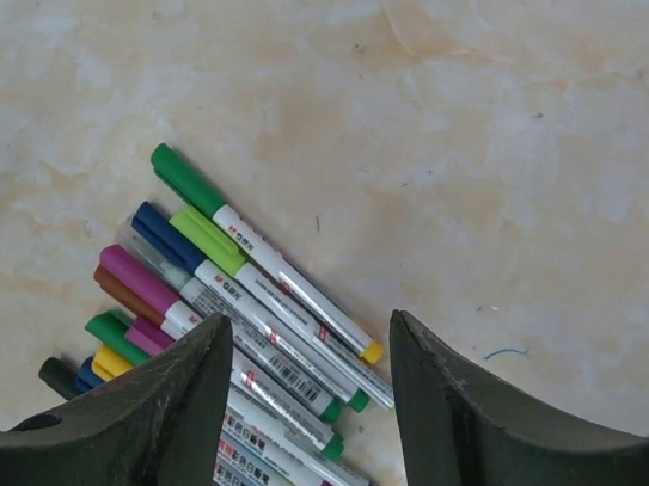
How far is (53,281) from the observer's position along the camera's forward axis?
0.847 ft

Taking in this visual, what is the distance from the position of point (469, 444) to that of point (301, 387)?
0.550 feet

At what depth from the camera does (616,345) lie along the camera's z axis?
228 mm

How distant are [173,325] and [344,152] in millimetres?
113

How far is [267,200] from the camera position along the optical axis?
0.807ft

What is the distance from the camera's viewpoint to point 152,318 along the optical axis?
24.1 cm

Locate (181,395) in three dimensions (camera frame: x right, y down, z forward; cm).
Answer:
(-2.6, 2.8, 9.3)

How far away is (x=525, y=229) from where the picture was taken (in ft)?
0.76

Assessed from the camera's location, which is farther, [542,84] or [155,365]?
[542,84]

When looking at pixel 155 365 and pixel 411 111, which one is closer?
pixel 155 365

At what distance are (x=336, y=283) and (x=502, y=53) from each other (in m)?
0.13

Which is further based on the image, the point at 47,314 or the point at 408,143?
the point at 47,314

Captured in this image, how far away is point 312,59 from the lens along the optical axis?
0.799ft

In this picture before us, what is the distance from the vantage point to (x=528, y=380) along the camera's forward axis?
23.2 cm

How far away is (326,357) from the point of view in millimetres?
237

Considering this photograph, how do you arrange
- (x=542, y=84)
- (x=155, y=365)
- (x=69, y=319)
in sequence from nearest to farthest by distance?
(x=155, y=365)
(x=542, y=84)
(x=69, y=319)

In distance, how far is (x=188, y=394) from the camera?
97 millimetres

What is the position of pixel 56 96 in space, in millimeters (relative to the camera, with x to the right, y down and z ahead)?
(-134, -74, 258)

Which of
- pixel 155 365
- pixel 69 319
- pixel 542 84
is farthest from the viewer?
pixel 69 319

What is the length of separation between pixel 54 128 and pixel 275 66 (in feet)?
0.38

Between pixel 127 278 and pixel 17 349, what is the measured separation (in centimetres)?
8.0

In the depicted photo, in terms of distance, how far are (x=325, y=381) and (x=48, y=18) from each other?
22.6cm

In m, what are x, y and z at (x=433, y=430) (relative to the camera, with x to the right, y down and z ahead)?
(0.020, 0.034, 0.094)
